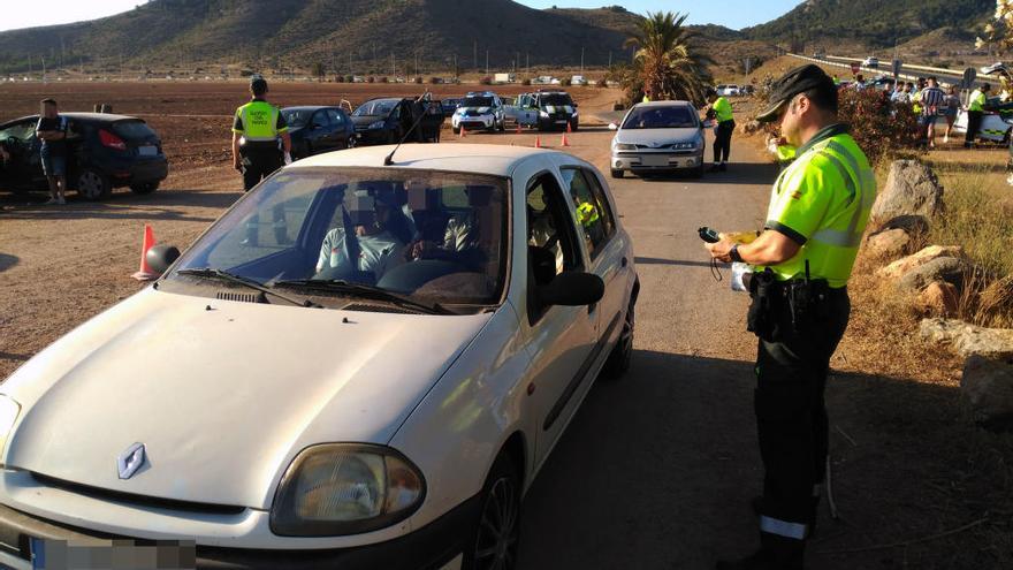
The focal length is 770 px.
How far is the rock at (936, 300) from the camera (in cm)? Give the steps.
Endpoints: (918, 298), (959, 298)
Physical span ≈ 33.1 cm
Span in the image = 959 - 918 = 41 px
Distance from the camera = focal length · physical span / span in the image = 770 · 33.1 / 41 = 621.6 cm
